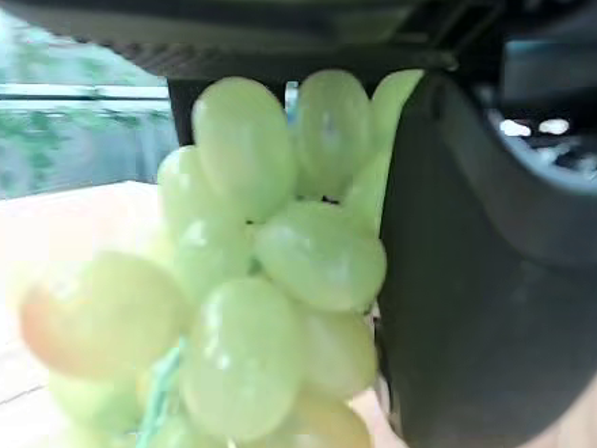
From the camera's viewpoint, the closer of the point at [191, 177] and the point at [394, 29] is the point at [394, 29].
Straight-line distance, the point at [495, 84] to the point at [394, 29]: 18 mm.
From where the picture was taken, the point at [563, 401] is about 84 mm away.
